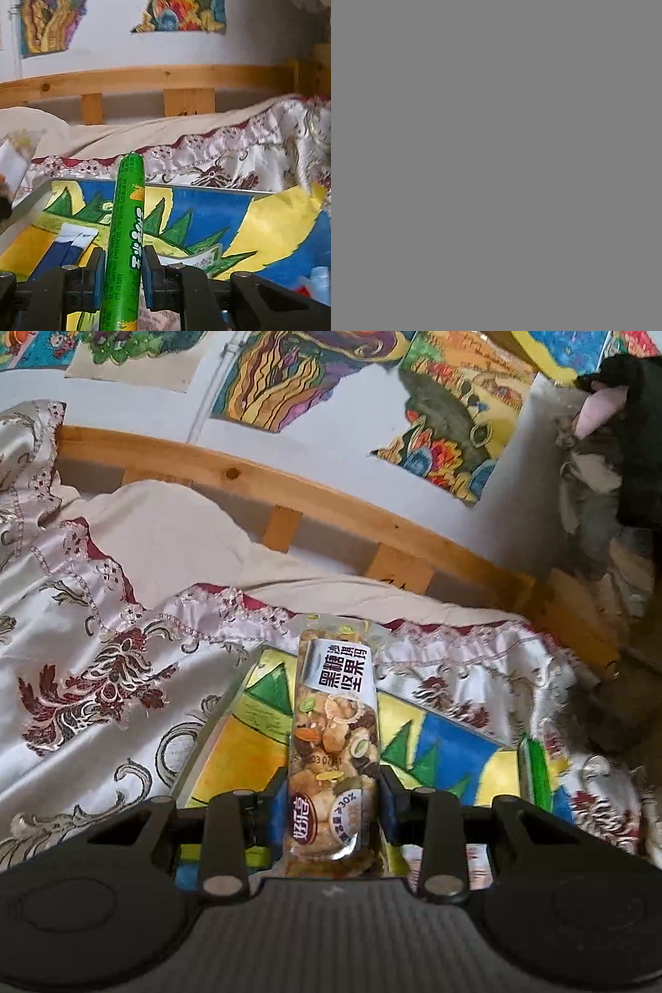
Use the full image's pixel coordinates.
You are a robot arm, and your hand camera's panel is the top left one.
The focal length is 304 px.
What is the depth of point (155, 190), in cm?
38.5
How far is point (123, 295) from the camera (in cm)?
12.1
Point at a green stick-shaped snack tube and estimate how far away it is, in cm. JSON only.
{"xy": [125, 246], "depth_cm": 13.8}
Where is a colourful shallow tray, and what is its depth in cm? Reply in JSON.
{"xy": [201, 202], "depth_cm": 36.2}
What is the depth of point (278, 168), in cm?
42.3
